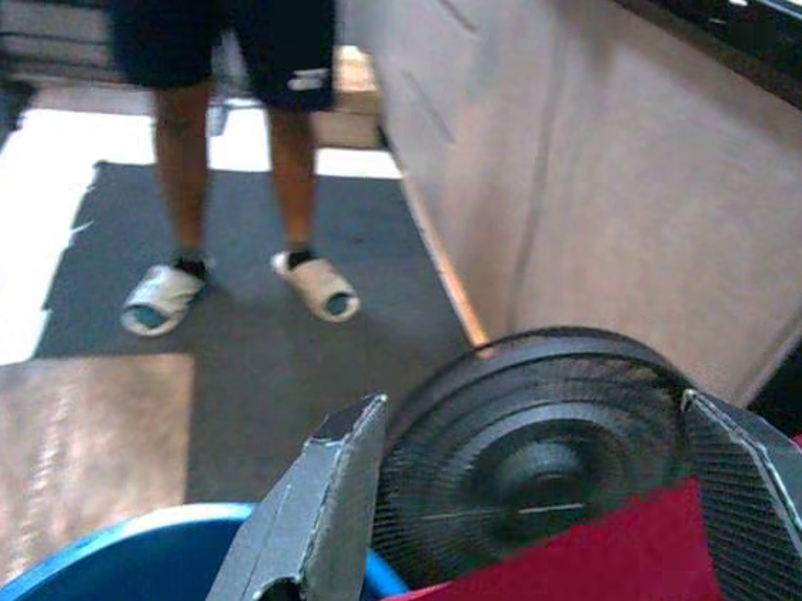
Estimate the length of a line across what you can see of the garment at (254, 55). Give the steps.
Physical size ≈ 33.1 cm
Edge pixels: (114, 55), (331, 55)
Apparent size = 331 − 114 = 217 px
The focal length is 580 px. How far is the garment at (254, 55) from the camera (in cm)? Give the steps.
Depth = focal length × physical size ÷ apparent size = 580 × 33.1 ÷ 217 = 88.5 cm
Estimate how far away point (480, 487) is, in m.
0.487
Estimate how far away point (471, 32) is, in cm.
118.3
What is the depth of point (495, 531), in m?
0.506
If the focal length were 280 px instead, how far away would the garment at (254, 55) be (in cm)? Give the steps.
Depth = focal length × physical size ÷ apparent size = 280 × 33.1 ÷ 217 = 42.7 cm
